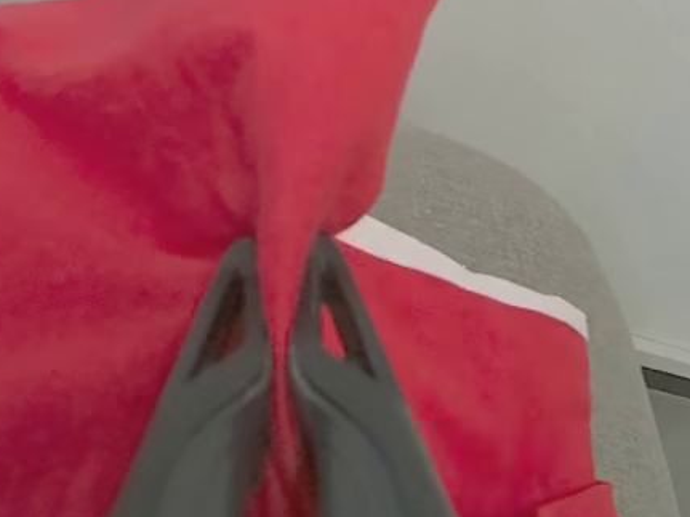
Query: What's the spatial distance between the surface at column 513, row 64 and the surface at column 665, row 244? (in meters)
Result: 0.193
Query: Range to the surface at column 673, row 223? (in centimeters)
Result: 53.9
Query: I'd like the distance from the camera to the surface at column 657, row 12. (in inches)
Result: 16.5
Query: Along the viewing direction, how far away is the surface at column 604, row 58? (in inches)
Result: 17.4
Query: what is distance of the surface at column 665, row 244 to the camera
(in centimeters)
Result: 55.4
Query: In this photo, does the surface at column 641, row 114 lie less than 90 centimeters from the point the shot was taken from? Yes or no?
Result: yes
